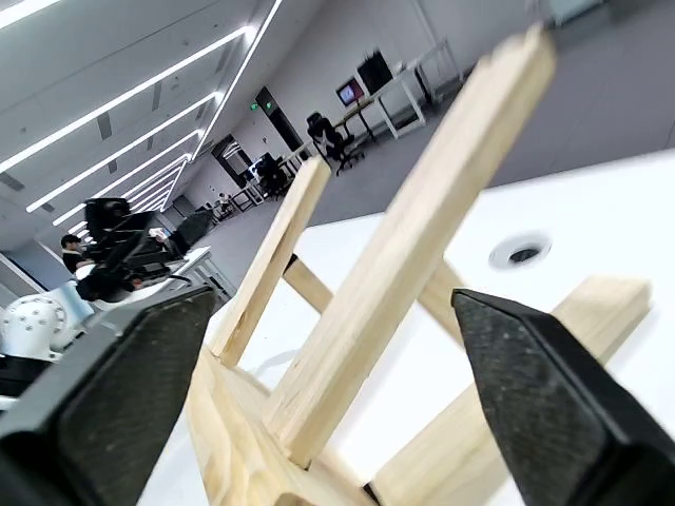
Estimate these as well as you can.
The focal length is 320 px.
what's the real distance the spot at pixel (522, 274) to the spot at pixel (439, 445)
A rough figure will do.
18 centimetres
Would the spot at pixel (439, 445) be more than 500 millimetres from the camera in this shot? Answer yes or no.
no
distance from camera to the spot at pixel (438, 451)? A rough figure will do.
20 centimetres
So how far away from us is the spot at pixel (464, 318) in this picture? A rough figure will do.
9 centimetres
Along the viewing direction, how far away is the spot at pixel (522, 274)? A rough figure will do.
30 centimetres
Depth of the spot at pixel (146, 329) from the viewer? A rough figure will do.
7 centimetres
